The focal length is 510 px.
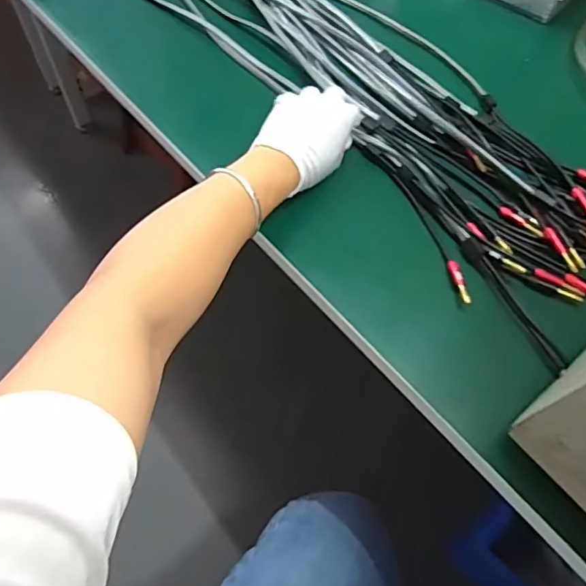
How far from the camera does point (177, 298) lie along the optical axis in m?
0.31

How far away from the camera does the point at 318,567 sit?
22.33 inches

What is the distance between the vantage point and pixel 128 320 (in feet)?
0.92

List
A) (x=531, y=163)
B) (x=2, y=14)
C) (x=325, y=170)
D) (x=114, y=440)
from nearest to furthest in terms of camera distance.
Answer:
(x=114, y=440), (x=325, y=170), (x=531, y=163), (x=2, y=14)

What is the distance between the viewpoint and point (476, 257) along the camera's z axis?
46.5cm

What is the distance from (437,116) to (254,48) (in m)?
0.23

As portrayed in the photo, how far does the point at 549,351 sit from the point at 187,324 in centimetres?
28.7

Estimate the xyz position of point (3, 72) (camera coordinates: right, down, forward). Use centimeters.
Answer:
(-94.9, -72.0, 153.5)

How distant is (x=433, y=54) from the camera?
1.967 ft

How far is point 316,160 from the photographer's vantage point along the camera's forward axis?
17.97 inches

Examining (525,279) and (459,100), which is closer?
(525,279)

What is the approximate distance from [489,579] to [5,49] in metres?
1.88

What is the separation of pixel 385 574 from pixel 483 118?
1.656 ft

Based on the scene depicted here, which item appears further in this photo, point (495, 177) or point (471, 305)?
point (495, 177)

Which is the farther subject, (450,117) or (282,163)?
(450,117)

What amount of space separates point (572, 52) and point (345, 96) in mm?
318

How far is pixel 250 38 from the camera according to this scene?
591 mm

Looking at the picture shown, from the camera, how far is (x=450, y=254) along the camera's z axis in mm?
469

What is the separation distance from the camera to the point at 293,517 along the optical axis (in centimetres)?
62.6

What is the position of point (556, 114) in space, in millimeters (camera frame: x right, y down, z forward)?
(295, -204, 584)

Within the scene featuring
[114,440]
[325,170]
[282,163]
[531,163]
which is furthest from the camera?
[531,163]

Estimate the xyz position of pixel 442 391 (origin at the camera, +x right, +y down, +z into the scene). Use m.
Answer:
(0.115, 0.074, 0.422)

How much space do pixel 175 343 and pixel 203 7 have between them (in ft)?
1.63
